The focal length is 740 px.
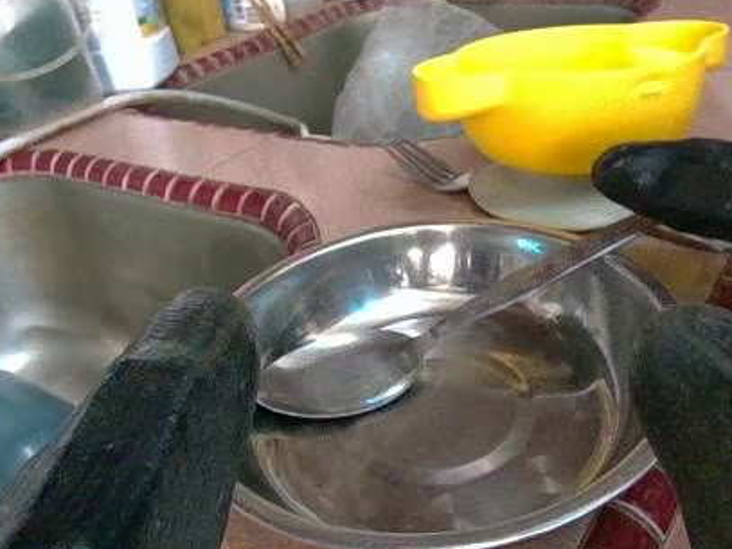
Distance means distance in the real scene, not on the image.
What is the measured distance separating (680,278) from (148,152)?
0.34 meters

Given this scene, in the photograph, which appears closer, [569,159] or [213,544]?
[213,544]

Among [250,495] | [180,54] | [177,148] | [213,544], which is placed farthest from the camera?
[180,54]

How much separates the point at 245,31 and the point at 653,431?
0.71 m

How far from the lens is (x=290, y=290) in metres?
0.26

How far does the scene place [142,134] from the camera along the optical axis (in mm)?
506

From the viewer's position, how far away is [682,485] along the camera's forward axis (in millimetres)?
88

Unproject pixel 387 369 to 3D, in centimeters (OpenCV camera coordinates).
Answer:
(0.7, 3.2, 24.7)

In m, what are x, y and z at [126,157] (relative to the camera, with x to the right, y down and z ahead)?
(-0.153, -0.075, 0.470)

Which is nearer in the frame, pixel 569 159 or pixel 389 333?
pixel 389 333

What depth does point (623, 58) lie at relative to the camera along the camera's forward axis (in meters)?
0.35

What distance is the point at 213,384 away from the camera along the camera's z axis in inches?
3.27

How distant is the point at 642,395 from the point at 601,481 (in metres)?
0.09

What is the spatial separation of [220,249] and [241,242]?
0.072ft

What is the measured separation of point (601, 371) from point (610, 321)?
0.02 m

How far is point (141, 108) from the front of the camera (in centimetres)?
58.8

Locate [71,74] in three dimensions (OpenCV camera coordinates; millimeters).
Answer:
(-209, -141, 519)

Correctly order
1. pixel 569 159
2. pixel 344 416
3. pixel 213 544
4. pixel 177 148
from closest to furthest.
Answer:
1. pixel 213 544
2. pixel 344 416
3. pixel 569 159
4. pixel 177 148

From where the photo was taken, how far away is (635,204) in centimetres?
22.8

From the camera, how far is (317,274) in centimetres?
26.4

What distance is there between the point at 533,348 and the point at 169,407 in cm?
19.1

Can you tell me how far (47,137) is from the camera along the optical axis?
1.727 feet

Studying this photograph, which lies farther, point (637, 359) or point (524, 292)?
point (524, 292)
